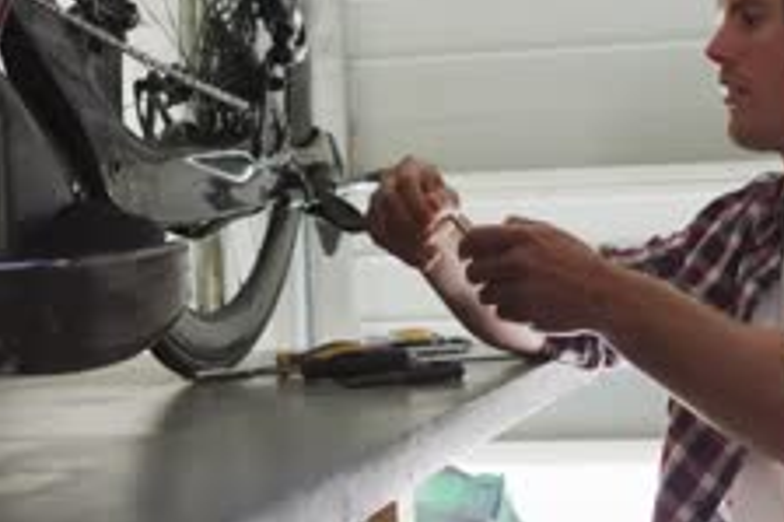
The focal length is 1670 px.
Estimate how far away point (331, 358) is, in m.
1.575
